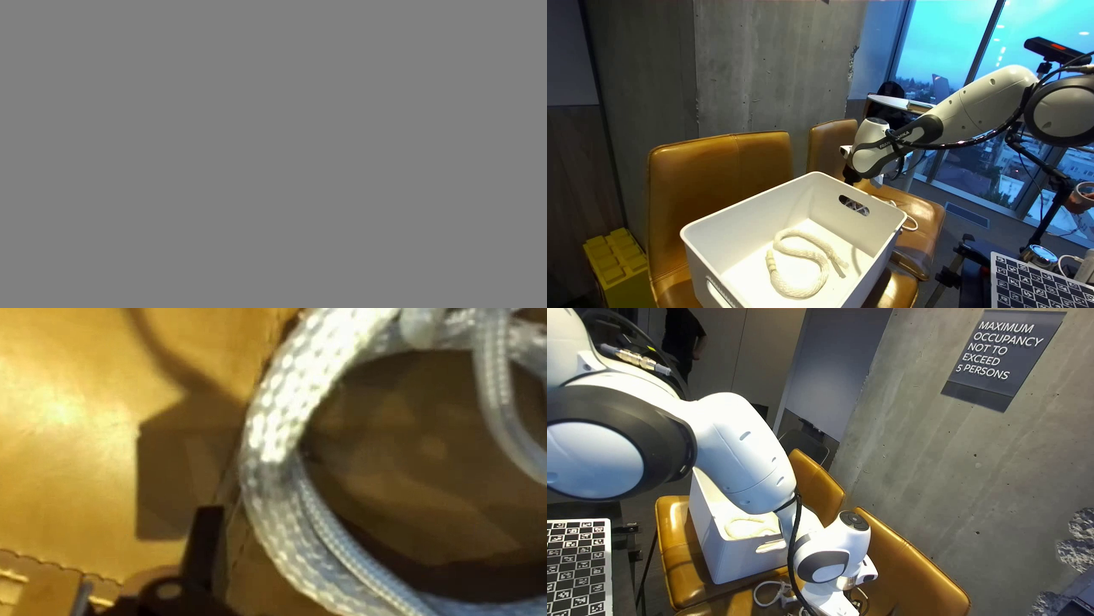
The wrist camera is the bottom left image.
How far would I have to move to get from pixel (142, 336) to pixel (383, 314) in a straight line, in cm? 5.7
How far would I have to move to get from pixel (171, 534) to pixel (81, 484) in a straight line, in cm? 2.7
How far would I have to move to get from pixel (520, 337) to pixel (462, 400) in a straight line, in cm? 2.0
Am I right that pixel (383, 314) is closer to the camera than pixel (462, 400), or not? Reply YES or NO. YES
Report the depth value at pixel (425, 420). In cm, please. 15.5
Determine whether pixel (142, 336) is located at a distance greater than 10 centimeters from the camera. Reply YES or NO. YES
